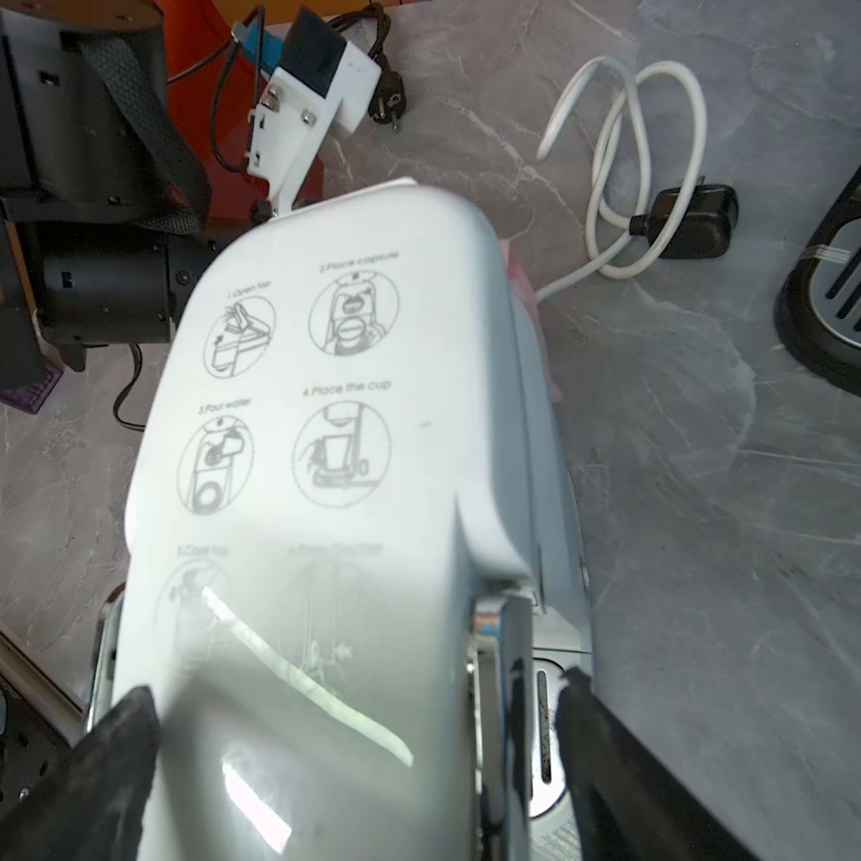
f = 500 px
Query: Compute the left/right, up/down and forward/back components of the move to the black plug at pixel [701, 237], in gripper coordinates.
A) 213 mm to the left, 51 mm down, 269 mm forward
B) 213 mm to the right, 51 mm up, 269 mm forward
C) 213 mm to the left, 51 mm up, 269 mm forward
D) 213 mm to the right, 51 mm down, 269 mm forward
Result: B
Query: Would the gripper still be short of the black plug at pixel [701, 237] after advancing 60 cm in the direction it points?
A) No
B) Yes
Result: A
